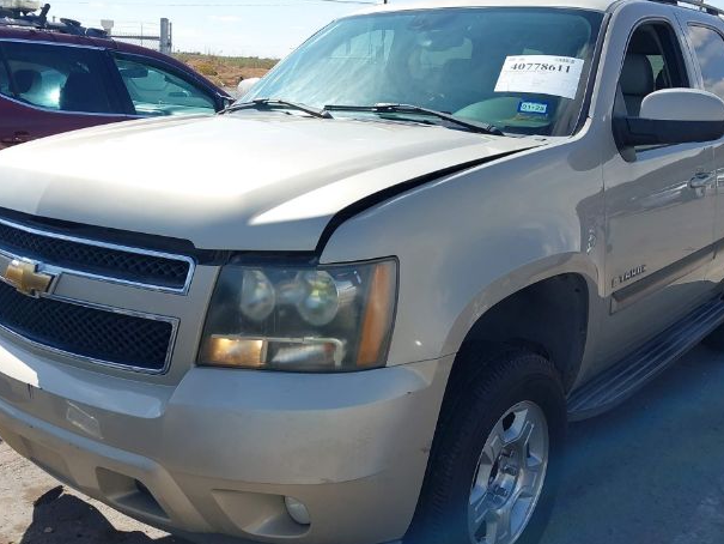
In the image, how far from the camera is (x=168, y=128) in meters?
3.13

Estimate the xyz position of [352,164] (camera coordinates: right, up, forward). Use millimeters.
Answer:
(-27, 313, 2434)

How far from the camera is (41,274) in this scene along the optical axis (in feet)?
7.70

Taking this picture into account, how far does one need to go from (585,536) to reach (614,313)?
0.87 metres

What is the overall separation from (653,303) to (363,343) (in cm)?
202

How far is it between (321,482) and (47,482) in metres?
1.94

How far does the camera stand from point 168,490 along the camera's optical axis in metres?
2.15

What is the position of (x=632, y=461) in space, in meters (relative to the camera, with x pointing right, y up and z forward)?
(1.25, -0.88, 3.82)

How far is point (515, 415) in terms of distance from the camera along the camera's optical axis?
2.72 metres

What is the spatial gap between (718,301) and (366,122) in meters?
2.85

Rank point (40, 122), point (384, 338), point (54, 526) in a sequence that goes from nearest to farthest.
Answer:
point (384, 338) < point (54, 526) < point (40, 122)

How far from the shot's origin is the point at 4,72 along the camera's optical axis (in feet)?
18.4

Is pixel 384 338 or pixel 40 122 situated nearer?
pixel 384 338

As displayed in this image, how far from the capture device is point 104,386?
222cm

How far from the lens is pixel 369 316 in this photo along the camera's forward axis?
2.07 m

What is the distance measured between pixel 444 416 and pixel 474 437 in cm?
11

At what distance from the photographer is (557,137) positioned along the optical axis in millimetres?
2950

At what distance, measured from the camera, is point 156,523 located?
2.32 metres

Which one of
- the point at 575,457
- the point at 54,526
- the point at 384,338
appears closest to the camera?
the point at 384,338

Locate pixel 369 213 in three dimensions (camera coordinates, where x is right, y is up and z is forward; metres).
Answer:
(0.02, 0.15, 2.14)

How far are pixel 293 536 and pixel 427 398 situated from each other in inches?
19.7

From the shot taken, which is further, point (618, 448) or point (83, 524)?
point (618, 448)

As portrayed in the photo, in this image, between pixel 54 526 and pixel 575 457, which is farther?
pixel 575 457
